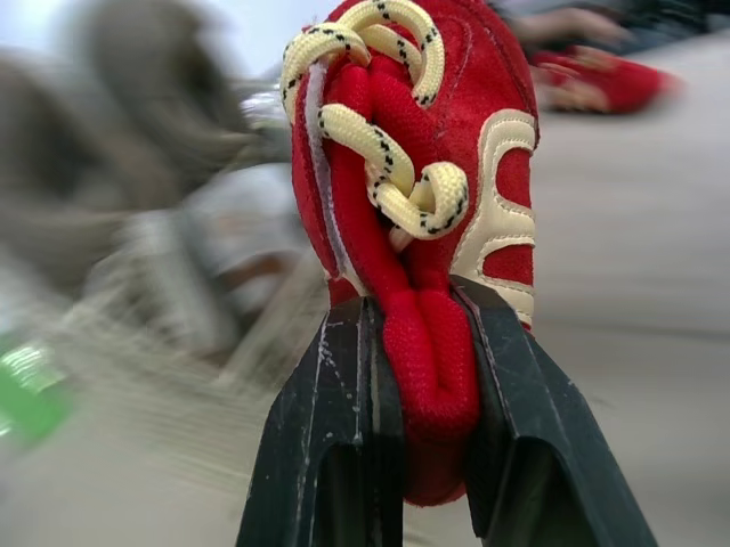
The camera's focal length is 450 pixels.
Who's closer to the camera, pixel (x=501, y=285) or pixel (x=135, y=255)?
Answer: pixel (x=501, y=285)
How far from the camera would you say pixel (x=307, y=147) is? (in cm) A rough figure will do. Don't use digits.
Answer: eight centimetres
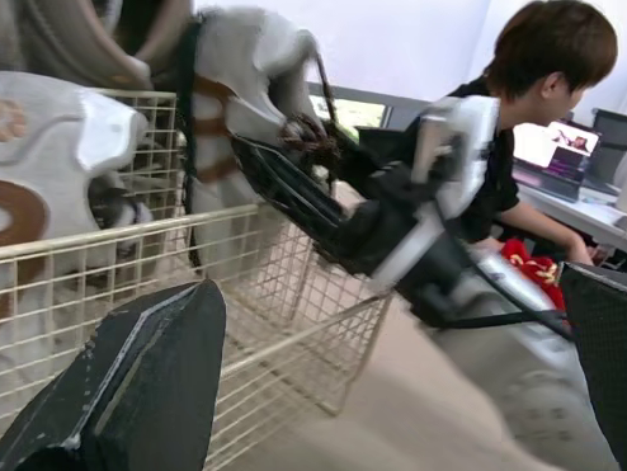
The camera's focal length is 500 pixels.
Who's closer to the camera, pixel (x=536, y=375) or pixel (x=368, y=405)?
Answer: pixel (x=536, y=375)
How far from the camera would you say pixel (x=312, y=387) is? (in cm) A rough figure will do. Don't use digits.
Answer: thirty-six centimetres
